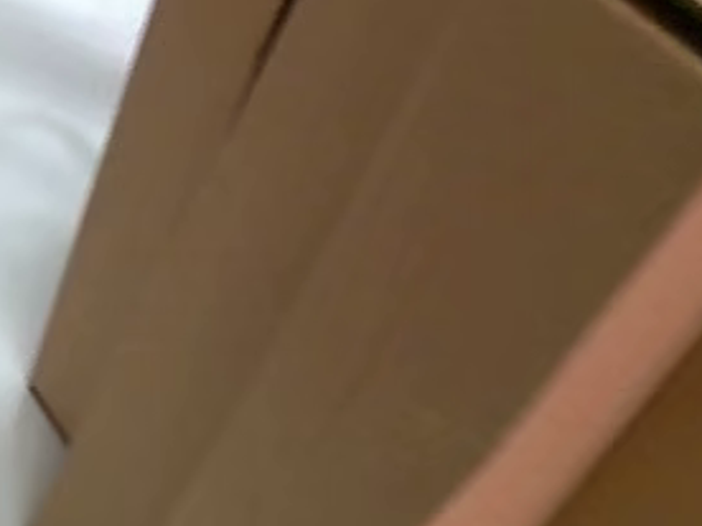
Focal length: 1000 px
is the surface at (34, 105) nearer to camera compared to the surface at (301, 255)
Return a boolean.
false
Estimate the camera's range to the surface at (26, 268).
386mm
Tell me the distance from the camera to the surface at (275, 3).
215mm
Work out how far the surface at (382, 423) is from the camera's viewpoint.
186mm
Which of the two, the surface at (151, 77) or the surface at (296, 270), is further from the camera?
the surface at (151, 77)
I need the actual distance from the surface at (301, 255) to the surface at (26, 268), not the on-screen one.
212mm
